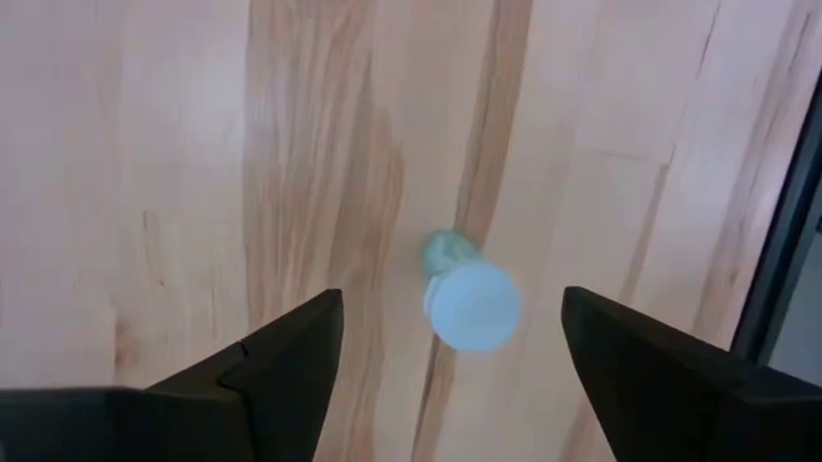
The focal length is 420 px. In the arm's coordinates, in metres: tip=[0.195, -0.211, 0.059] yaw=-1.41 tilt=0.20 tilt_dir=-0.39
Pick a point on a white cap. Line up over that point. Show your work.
White cap: at (472, 300)
Spot straight below the gripper: (446, 294)
Error right in the image: about 0.008 m
Error up in the image: about -0.002 m
Image right, in the arm's axes = (cos(yaw), sin(yaw)) = (cos(-1.41), sin(-1.41)) = (0.160, -0.987)
Image up, in the arm's axes = (-sin(yaw), cos(yaw)) = (0.987, 0.160)
Move = error right * image right + error up * image up = 0.008 * (0.160, -0.987) + (-0.002) * (0.987, 0.160) = (-0.001, -0.008) m
Goal = tip + move = (0.195, -0.211) + (-0.001, -0.008) = (0.194, -0.219) m
Distance to move = sqrt((-0.001)^2 + (-0.008)^2) = 0.008 m
Lined up already (within 0.02 m)? 0.008 < 0.02, so yes
